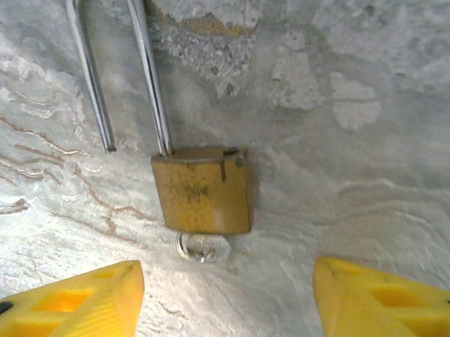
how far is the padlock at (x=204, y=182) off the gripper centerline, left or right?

Roughly 0.7 cm to the left for the padlock at (x=204, y=182).

